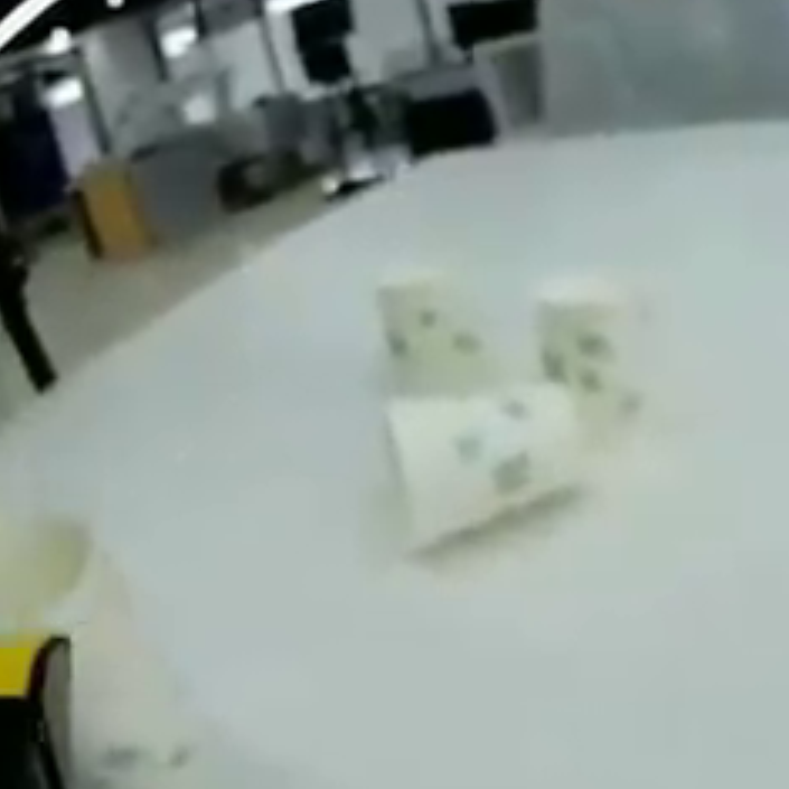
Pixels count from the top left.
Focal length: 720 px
(1) Does the paper cup at column 481, row 458 fit in 9 cm of space side to side?
Solution: Yes
